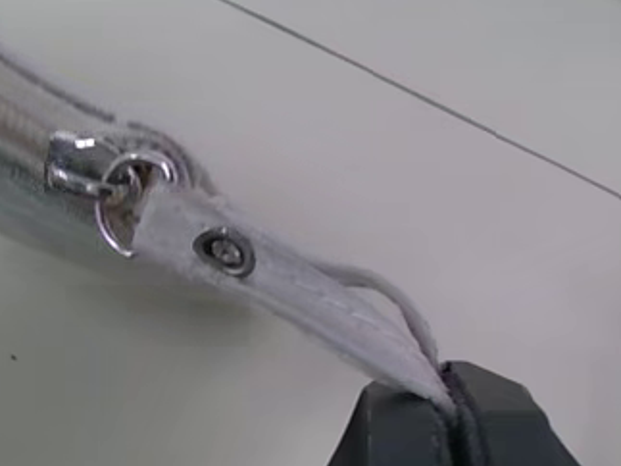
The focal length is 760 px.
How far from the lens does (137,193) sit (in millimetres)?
83

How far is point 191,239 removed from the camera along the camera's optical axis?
0.076 meters

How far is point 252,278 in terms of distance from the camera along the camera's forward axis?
7.8 cm

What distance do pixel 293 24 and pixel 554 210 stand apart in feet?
0.390

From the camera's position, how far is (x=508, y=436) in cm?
7.1

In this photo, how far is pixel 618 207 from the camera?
9.62 inches

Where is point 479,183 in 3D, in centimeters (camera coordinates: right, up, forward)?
(5.5, 1.6, 24.6)

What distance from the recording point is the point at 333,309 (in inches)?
3.17

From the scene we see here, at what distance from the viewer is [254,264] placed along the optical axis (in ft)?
0.255

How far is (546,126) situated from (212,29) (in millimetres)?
124

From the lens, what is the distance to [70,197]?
3.27 inches

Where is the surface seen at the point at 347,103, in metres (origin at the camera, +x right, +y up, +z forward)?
(0.013, 0.044, 0.265)

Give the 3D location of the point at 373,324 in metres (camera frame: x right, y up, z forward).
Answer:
(0.007, -0.010, 0.082)

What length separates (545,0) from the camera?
310mm
